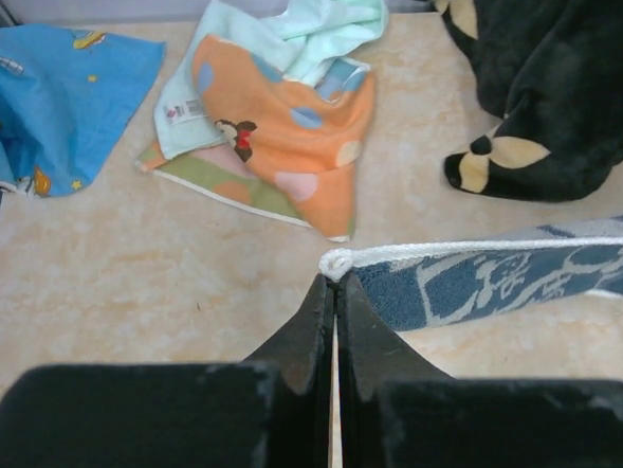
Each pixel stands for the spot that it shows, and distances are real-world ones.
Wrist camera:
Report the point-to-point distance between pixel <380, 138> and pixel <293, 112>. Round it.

~11 centimetres

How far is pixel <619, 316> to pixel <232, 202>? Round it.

~44 centimetres

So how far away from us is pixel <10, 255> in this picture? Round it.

~49 centimetres

